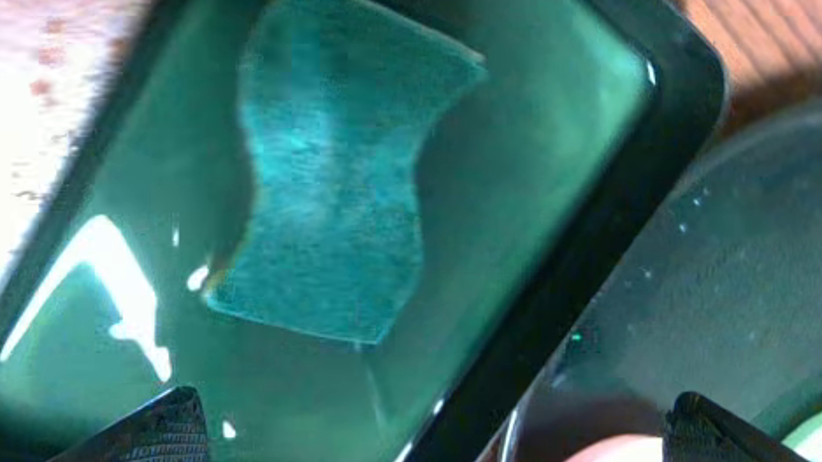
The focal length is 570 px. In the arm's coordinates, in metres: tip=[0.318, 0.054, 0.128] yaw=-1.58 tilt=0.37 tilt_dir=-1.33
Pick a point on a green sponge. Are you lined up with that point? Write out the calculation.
Green sponge: at (355, 76)
Going straight down, the gripper lands at: (323, 209)
Offset right in the picture: about 0.013 m
Offset up in the picture: about 0.044 m
Picture right, in the arm's axes = (cos(yaw), sin(yaw)) = (cos(-1.58), sin(-1.58)) = (-0.009, -1.000)
Picture up, in the arm's axes = (-sin(yaw), cos(yaw)) = (1.000, -0.009)
Move = offset right * picture right + offset up * picture up = 0.013 * (-0.009, -1.000) + 0.044 * (1.000, -0.009) = (0.044, -0.013) m
New position = tip + move = (0.318, 0.054) + (0.044, -0.013) = (0.362, 0.041) m
Distance to move = sqrt(0.044^2 + (-0.013)^2) = 0.046 m
Lined up (within 0.02 m)? 0.046 >= 0.02, so no
